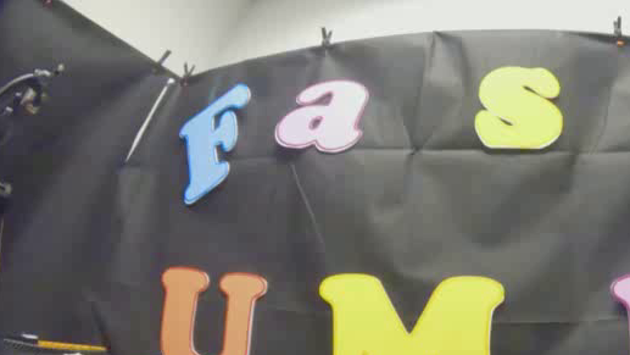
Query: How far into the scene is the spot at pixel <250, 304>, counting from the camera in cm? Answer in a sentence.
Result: From where the picture was taken, the spot at pixel <250, 304> is about 79.7 cm away.
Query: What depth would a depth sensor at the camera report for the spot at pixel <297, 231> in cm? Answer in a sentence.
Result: The spot at pixel <297, 231> has a depth from the camera of 84.0 cm.
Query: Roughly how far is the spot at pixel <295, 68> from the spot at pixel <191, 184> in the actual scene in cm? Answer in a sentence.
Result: distance from the spot at pixel <295, 68> to the spot at pixel <191, 184> is roughly 40.2 cm
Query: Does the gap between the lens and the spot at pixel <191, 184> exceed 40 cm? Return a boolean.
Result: true
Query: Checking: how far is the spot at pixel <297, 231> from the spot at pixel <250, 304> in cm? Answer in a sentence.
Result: The spot at pixel <297, 231> and the spot at pixel <250, 304> are 19.6 cm apart.
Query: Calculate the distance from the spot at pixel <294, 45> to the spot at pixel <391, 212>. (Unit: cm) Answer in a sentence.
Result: The actual distance between the spot at pixel <294, 45> and the spot at pixel <391, 212> is close to 67.5 cm.
